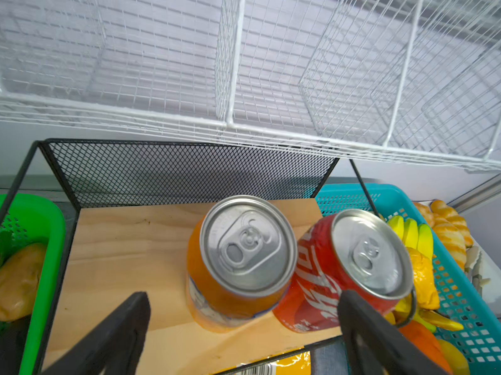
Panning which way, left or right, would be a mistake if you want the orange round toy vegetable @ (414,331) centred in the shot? left
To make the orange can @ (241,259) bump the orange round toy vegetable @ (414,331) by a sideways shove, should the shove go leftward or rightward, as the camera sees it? rightward
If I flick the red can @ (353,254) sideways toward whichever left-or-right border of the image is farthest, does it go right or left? left
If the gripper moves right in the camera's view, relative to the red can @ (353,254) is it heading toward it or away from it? toward it
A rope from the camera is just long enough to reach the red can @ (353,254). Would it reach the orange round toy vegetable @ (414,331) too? no
